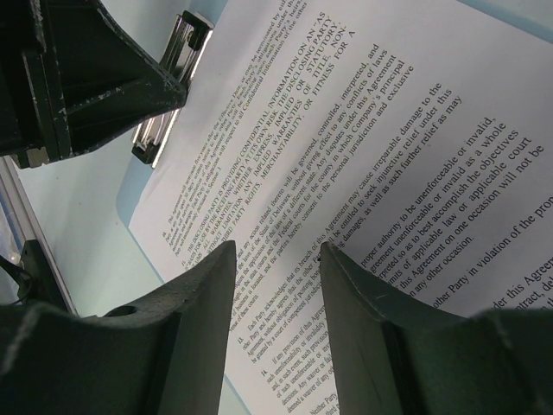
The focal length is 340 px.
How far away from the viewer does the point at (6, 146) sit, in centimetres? 12.8 centimetres
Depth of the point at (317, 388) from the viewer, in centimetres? 15.6 centimetres
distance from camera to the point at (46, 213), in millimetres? 365 millimetres
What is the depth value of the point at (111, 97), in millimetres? 161 millimetres
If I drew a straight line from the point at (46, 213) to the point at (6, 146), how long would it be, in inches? 11.1 inches
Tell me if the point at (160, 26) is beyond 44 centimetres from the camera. nope
